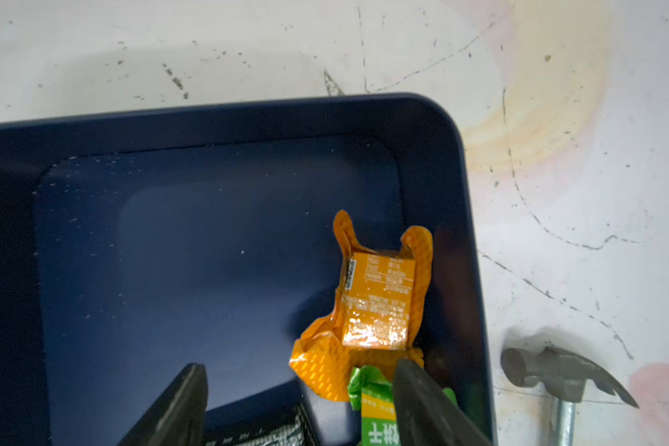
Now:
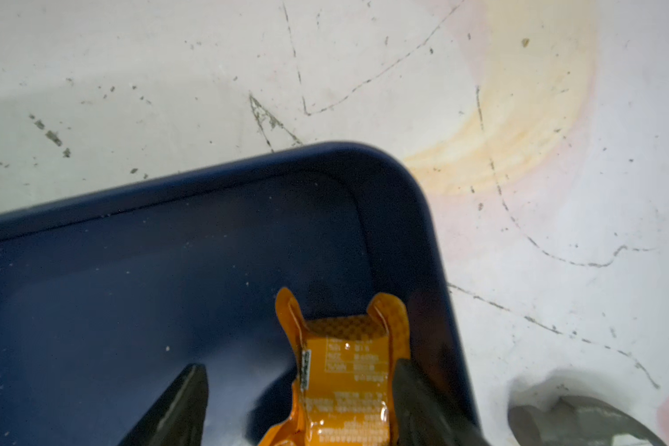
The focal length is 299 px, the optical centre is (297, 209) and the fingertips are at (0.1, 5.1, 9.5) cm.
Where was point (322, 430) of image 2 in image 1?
[357, 324]
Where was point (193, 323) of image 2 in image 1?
[264, 237]
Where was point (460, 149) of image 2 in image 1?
[485, 136]
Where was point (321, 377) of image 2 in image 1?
[361, 283]
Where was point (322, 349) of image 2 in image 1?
[364, 261]
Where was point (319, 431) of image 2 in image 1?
[354, 325]
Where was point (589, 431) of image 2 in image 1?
[567, 372]
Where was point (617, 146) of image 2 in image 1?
[616, 152]
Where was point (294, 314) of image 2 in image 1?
[345, 234]
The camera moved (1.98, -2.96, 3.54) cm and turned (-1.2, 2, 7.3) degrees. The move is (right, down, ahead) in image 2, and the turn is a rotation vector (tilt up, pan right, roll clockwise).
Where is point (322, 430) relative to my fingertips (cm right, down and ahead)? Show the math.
Same point in image 1: (357, 324)
Lens distortion: small
With the camera's turn undone = (357, 324) rotated by (1.2, -2, -7.3) degrees = (359, 308)
Parallax in y = 308 - 430 = -122 px
Pixels from centre = 308 - 209 = 99 px
Depth = (focal length * move down - pixels from centre * move ahead) / parallax = (299 * (-2.96) - 99 * 3.54) / (-122) = (-885.04 - 350.46) / (-122) = -1235.5 / (-122) = 10.1 cm
Right of the camera ≈ 0.9 cm
Down from the camera ≈ 6.9 cm
From the fingertips = (right, down, depth) - fingertips = (0.9, 6.9, 10.1) - (0.1, 5.1, 9.5) = (0.8, 1.8, 0.6) cm
Between the fingers? no
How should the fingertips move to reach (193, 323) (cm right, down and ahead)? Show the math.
Same point in image 1: (264, 237)
Lens distortion: small
With the camera's turn undone = (264, 237) rotated by (1.2, -2, -7.3) degrees = (257, 235)
Parallax in y = 235 - 323 = -88 px
Pixels from centre = 235 - 209 = 26 px
Depth = (focal length * move down - pixels from centre * move ahead) / parallax = (299 * (-2.96) - 26 * 3.54) / (-88) = (-885.04 - 92.04) / (-88) = -977.08 / (-88) = 11.1 cm
Right of the camera ≈ -3.9 cm
Down from the camera ≈ 4.0 cm
From the fingertips = (right, down, depth) - fingertips = (-3.9, 4.0, 11.1) - (0.1, 5.1, 9.5) = (-4.0, -1.1, 1.6) cm
Between the fingers? no
